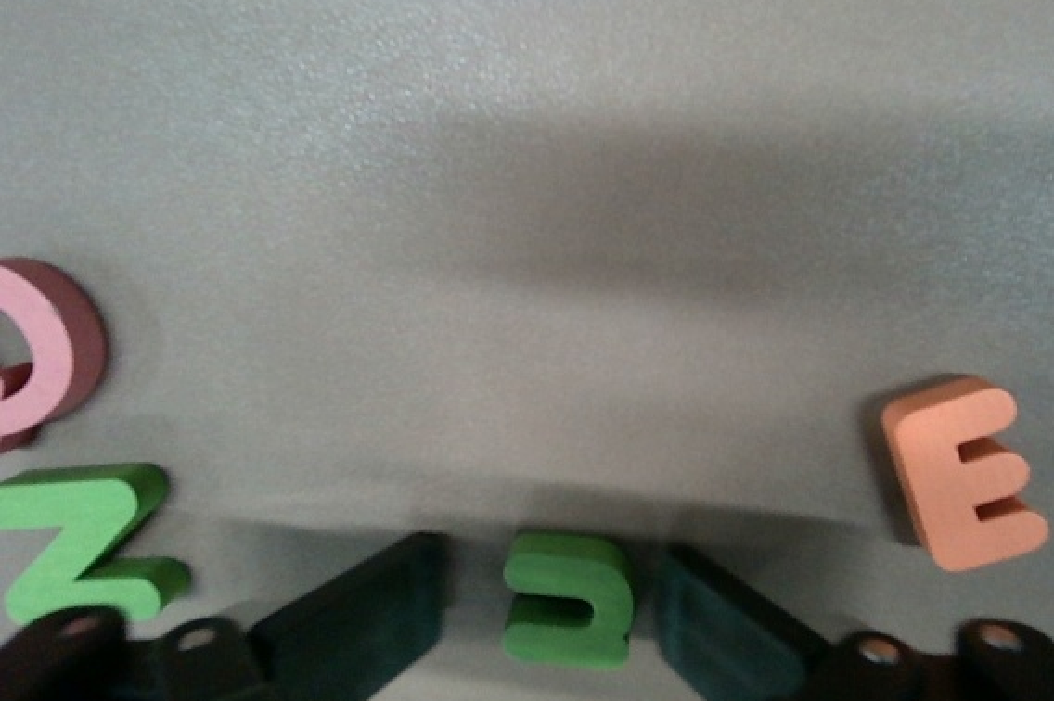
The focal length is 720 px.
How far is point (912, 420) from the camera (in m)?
0.12
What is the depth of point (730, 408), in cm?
13.1
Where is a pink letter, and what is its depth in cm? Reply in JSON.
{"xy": [39, 349], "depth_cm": 12.9}
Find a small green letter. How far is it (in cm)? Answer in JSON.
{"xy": [572, 594], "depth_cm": 13.1}
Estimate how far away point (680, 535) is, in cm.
13.6
